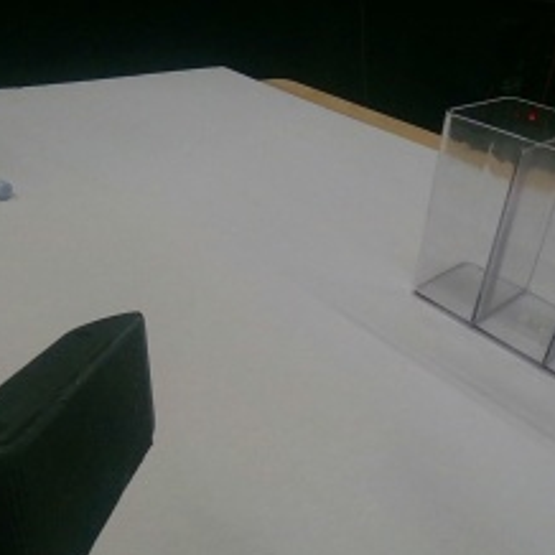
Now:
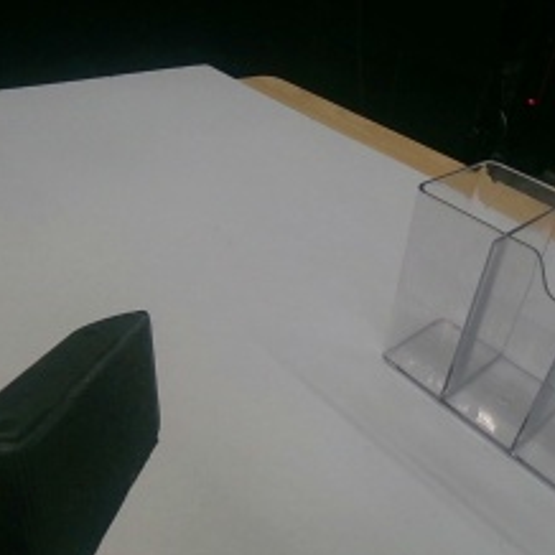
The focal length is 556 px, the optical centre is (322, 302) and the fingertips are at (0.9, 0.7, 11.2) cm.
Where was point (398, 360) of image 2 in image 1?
[427, 293]
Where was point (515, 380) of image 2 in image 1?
[541, 310]
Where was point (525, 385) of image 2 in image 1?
[551, 314]
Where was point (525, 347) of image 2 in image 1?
[547, 284]
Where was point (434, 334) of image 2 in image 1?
[459, 274]
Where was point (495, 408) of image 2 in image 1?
[524, 332]
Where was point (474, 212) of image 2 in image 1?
[500, 130]
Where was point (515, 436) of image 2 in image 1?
[545, 353]
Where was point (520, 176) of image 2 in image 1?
[539, 108]
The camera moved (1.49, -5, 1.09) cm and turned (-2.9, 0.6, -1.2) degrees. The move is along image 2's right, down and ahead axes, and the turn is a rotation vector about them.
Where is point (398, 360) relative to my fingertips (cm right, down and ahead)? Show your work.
Same point in image 1: (427, 293)
Lens distortion: small
With the camera's turn undone = (427, 293) rotated by (2.9, -0.6, 1.2) degrees = (422, 267)
Shift in y = 267 − 360 = -93 px
Pixels from centre = 267 − 302 = -35 px
Depth = (focal length × move down − pixels from centre × move ahead) / shift = (556 × (-5) − (-35) × 1.09) / (-93) = (-2780 − (-38.15)) / (-93) = -2741.85 / (-93) = 29.5 cm
Right of the camera = (x − centre x) × depth / focal length = (398 − 322) × 29.5 / 556 = 4.0 cm
Down from the camera = (y − centre y) × depth / focal length = (360 − 302) × 29.5 / 556 = 3.1 cm
Offset = (right, down, depth) − fingertips = (4.0, 3.1, 29.5) − (0.9, 0.7, 11.2) = (3.1, 2.4, 18.3) cm
Would closing now pinch that exact spot? no
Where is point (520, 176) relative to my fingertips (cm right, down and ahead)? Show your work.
Same point in image 1: (539, 108)
Lens distortion: small
With the camera's turn undone = (539, 108) rotated by (2.9, -0.6, 1.2) degrees = (541, 81)
Shift in y = 81 − 176 = -95 px
Pixels from centre = 81 − 302 = -221 px
Depth = (focal length × move down − pixels from centre × move ahead) / shift = (556 × (-5) − (-221) × 1.09) / (-95) = (-2780 − (-240.89)) / (-95) = -2539.11 / (-95) = 26.7 cm
Right of the camera = (x − centre x) × depth / focal length = (520 − 322) × 26.7 / 556 = 9.5 cm
Down from the camera = (y − centre y) × depth / focal length = (176 − 302) × 26.7 / 556 = -6.1 cm
Offset = (right, down, depth) − fingertips = (9.5, -6.1, 26.7) − (0.9, 0.7, 11.2) = (8.6, -6.8, 15.5) cm
Would closing now pinch that exact spot? no
